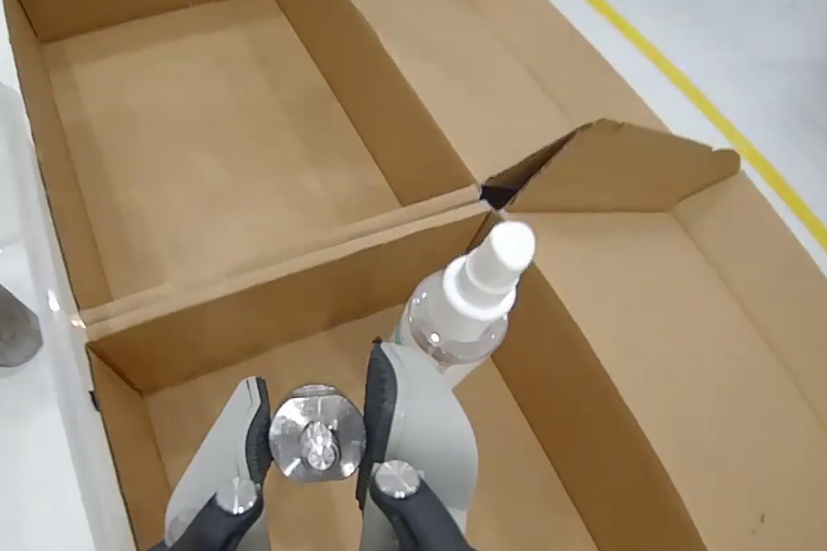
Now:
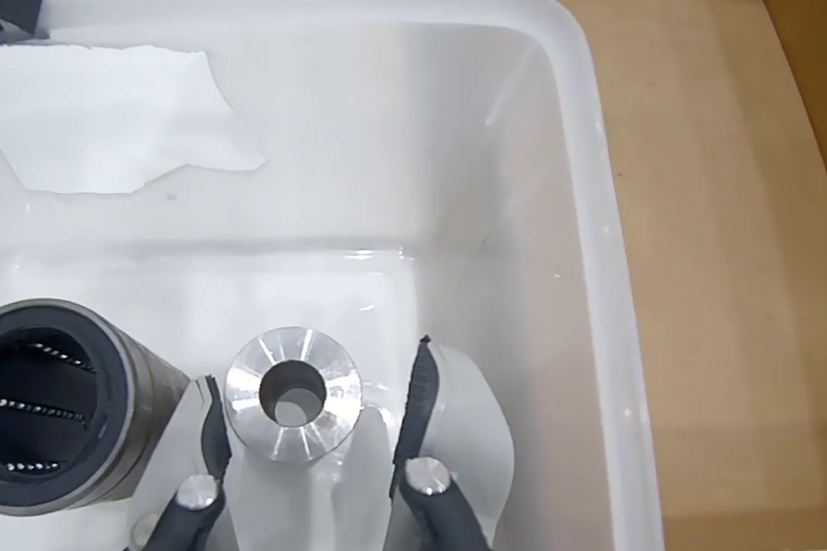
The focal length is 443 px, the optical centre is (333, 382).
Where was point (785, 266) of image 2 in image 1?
[314, 160]
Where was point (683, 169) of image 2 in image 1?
[235, 131]
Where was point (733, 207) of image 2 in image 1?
[272, 140]
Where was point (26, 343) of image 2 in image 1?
out of view
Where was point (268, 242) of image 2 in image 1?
out of view
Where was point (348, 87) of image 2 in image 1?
out of view
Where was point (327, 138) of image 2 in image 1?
out of view
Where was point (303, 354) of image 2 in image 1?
out of view
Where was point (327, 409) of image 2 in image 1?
out of view
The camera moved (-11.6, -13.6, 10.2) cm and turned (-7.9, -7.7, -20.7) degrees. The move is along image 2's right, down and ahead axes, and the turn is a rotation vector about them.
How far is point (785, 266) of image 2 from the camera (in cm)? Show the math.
Same point in image 1: (314, 160)
Lens distortion: too large to triangulate
Depth by eye ~ 18.6 cm
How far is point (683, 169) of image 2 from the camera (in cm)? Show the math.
Same point in image 1: (235, 131)
Lens distortion: too large to triangulate
Depth by eye ~ 19.3 cm
